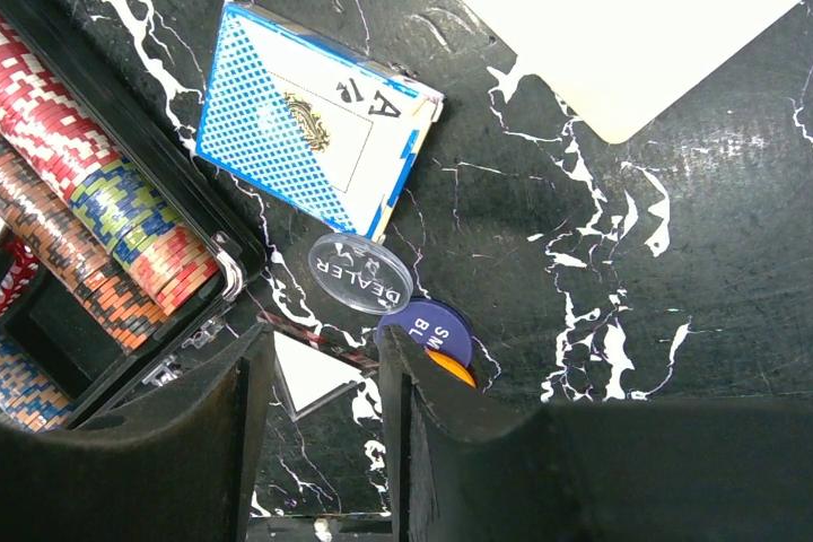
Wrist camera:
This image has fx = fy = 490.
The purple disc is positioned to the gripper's right.
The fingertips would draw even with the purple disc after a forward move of 4.7 cm.
